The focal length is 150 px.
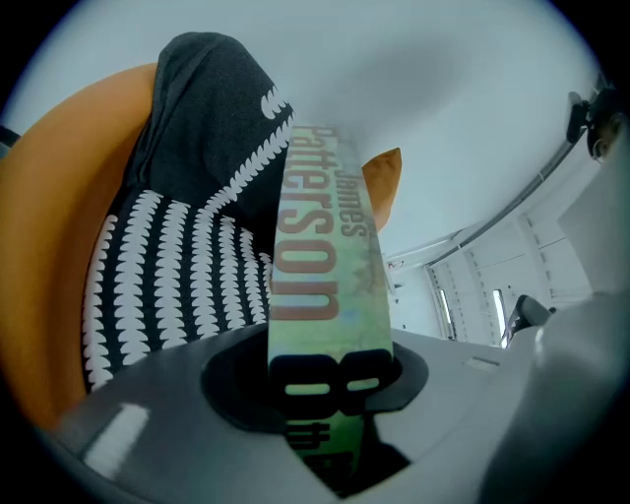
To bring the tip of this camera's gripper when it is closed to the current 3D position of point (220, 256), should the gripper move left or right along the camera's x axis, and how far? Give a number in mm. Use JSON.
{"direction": "left", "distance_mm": 215}

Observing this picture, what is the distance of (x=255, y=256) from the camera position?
39.7cm

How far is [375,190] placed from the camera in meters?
0.333

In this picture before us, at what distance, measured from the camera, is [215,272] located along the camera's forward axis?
0.269 m

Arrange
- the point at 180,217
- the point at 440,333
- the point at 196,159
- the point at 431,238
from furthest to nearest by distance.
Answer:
the point at 440,333
the point at 431,238
the point at 180,217
the point at 196,159

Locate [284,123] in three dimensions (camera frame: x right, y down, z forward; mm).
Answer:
(-58, -246, 237)

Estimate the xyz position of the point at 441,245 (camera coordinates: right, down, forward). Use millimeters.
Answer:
(2645, -62, 2535)

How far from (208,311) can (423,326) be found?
6082 mm

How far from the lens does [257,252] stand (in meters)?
0.415

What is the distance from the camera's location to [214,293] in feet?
0.815

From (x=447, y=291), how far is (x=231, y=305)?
5668mm

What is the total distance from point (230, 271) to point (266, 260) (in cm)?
13.2

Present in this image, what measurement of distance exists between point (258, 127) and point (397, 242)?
4.297 feet

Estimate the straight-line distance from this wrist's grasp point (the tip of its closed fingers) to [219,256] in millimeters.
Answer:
285

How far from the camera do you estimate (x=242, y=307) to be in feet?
0.958

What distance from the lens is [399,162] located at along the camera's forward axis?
12.01 inches

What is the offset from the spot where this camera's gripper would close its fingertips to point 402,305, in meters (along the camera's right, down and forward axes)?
(3.041, 1.939, 4.425)

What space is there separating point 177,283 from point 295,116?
39.8 cm

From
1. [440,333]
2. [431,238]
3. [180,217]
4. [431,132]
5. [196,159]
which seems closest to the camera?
[196,159]

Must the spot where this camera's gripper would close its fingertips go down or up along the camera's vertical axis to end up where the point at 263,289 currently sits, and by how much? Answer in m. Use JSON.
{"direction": "down", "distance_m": 0.054}

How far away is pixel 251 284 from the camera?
13.31 inches

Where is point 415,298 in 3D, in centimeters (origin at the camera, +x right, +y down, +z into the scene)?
(344.9, 171.2, 432.8)

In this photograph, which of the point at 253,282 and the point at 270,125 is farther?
the point at 253,282

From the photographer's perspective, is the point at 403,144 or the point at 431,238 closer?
the point at 403,144

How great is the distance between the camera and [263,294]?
1.181 feet

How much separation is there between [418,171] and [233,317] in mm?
748

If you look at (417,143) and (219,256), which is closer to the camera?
(219,256)
